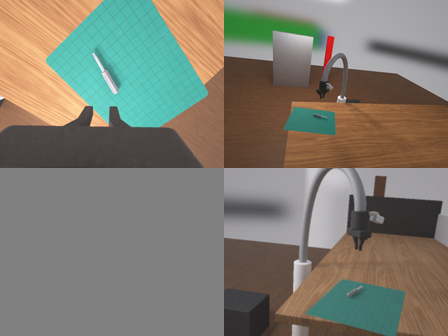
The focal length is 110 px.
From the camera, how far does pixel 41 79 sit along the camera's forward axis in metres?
0.279

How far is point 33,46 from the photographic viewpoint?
256 mm

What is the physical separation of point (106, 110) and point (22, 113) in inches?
57.45

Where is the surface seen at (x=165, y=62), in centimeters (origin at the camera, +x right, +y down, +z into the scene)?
(13.5, -5.5, 27.1)

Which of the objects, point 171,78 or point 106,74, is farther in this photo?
point 171,78

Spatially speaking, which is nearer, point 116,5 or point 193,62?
point 116,5

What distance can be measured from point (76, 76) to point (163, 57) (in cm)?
22.5

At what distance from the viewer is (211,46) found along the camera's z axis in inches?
10.33

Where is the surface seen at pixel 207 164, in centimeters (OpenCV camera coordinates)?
(139.4, 117.0, 156.6)

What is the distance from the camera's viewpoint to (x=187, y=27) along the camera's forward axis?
0.249 metres

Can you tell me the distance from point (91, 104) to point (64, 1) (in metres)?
0.250

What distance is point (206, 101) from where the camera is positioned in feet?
4.181

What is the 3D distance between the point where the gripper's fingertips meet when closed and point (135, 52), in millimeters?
196

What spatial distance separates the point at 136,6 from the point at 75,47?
165mm

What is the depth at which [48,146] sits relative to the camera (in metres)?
0.043

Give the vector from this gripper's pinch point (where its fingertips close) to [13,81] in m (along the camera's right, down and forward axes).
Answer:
(-0.244, -0.034, 0.166)

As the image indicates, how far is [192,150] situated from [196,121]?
471mm

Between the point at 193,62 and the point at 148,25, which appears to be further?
the point at 193,62

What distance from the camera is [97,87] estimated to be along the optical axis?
0.288 m

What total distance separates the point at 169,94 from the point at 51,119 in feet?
1.130

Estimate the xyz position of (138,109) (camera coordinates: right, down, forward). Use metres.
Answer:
(0.075, 0.074, 0.309)

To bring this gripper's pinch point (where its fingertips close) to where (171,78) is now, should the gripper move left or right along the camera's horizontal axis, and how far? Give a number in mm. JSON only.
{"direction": "right", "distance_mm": 168}

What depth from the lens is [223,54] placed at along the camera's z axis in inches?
10.55

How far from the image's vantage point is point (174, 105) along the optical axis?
0.307 metres
